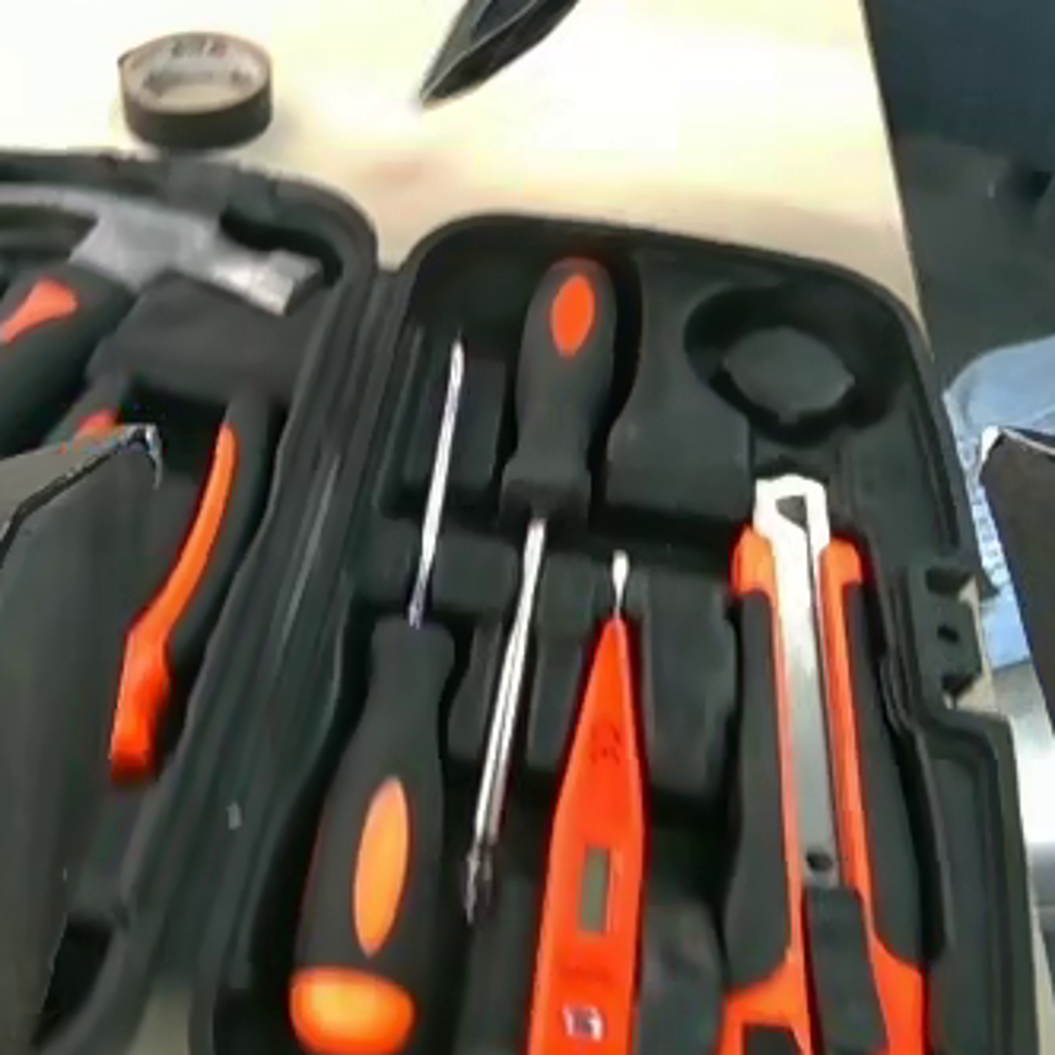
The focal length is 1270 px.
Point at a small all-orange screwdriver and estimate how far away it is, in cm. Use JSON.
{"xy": [589, 942], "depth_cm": 22.0}
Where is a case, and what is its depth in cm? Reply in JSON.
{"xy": [767, 363], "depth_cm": 33.3}
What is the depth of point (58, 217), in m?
0.349
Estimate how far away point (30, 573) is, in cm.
7.5
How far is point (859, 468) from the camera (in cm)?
30.3
